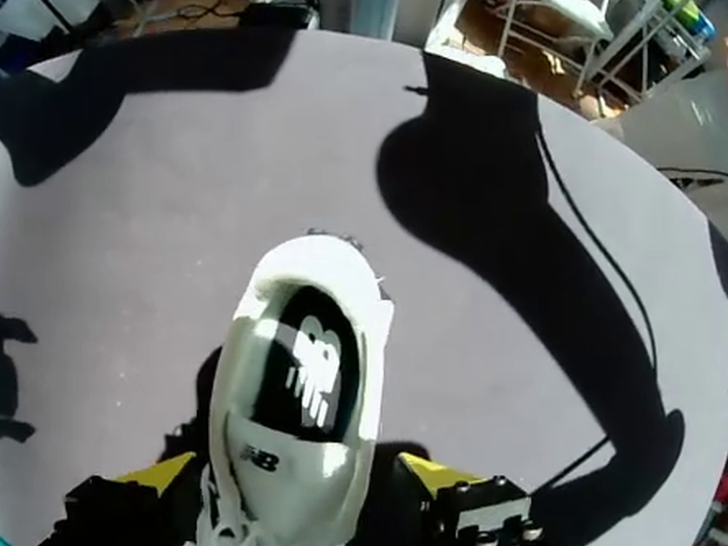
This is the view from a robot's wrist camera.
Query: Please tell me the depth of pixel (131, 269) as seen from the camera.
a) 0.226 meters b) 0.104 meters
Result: a
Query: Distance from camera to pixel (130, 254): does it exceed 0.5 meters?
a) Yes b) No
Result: b
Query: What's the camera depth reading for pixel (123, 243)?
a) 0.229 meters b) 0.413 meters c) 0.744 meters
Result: a
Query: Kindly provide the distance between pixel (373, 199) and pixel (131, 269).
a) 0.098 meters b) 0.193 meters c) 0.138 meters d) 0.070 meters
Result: b
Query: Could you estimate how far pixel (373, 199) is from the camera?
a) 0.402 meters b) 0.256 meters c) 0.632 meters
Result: b
